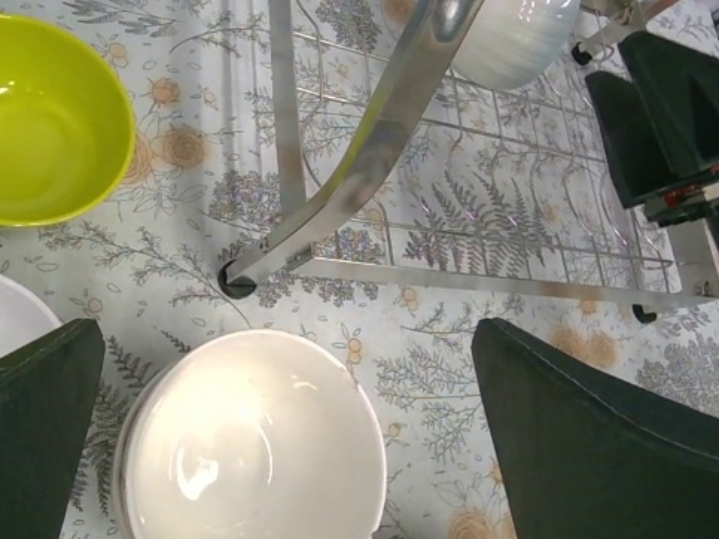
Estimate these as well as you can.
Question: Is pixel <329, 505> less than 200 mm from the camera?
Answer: No.

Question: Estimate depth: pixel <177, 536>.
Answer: 277 mm.

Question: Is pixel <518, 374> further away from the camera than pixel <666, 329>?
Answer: No.

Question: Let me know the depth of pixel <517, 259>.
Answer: 518 mm.

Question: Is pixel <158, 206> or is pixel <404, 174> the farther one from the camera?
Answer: Pixel <404, 174>.

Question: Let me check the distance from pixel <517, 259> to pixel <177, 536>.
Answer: 338 mm.

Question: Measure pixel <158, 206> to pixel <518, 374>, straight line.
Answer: 290 mm.

